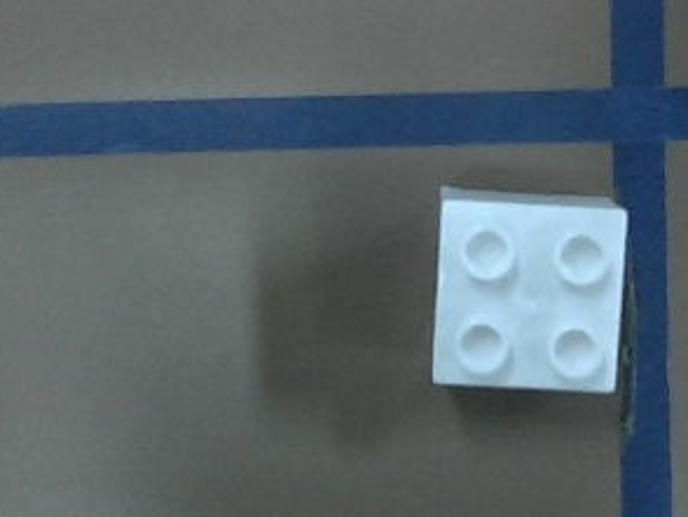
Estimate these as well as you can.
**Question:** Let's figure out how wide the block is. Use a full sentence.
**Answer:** The block measures 3.1 cm across.

